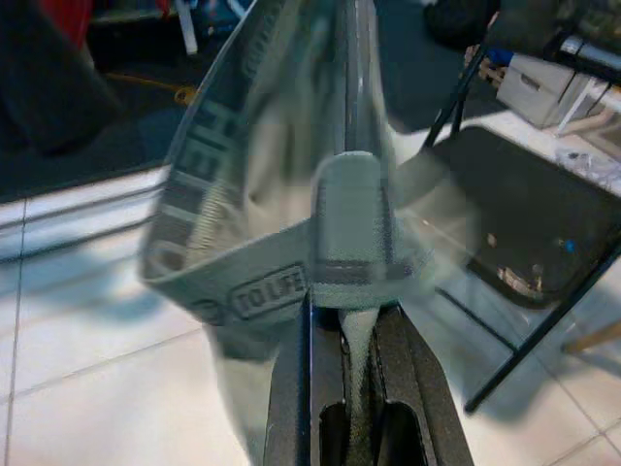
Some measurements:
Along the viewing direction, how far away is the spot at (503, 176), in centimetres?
Looks like 80.2 cm.

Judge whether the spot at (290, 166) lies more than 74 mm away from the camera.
Yep

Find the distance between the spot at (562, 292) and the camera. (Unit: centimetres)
Maybe 58.9 cm.

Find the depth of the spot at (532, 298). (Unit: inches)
The spot at (532, 298) sits about 22.8 in away.

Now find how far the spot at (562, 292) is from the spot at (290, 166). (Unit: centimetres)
Approximately 58.0 cm.

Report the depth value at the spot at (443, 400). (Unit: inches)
The camera is 2.7 in from the spot at (443, 400).

